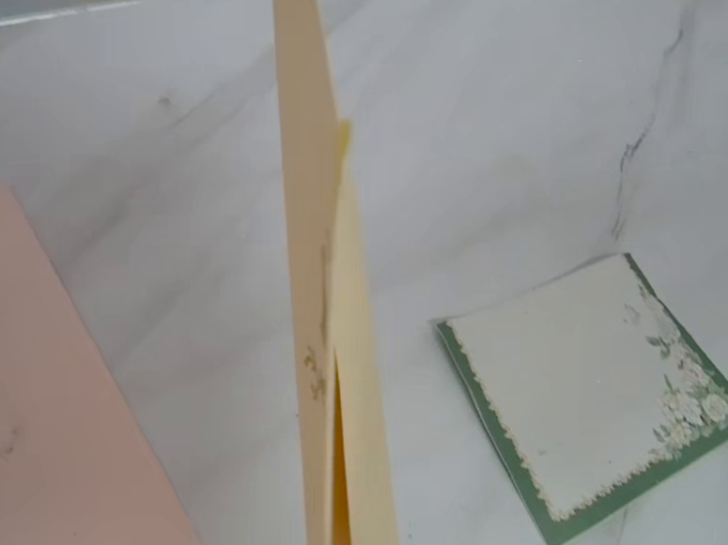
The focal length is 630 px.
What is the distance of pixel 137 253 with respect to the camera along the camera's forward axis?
0.32 metres

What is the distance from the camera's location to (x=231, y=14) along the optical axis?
0.43 m

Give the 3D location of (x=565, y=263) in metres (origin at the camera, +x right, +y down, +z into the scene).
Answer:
(0.128, -0.004, 0.417)

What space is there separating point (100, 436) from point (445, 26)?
379mm

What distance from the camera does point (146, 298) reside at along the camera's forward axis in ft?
1.02

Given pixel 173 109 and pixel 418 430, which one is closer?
pixel 418 430

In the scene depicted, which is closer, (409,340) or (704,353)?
(409,340)

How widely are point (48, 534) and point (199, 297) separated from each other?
12.5cm

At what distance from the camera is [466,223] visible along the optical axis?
40.6cm

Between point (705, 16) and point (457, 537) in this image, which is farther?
point (705, 16)

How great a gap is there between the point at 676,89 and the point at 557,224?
0.22 metres

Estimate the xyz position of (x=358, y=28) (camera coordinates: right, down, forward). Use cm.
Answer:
(-0.6, -15.9, 46.8)

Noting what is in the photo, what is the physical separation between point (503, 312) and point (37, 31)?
0.31m

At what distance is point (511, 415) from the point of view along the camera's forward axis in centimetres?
34.3

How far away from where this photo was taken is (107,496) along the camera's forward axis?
257mm

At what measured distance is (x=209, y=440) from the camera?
11.19 inches

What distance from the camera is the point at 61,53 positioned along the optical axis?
37.1cm

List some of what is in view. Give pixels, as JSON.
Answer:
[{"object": "yellow envelope", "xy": [316, 281]}]
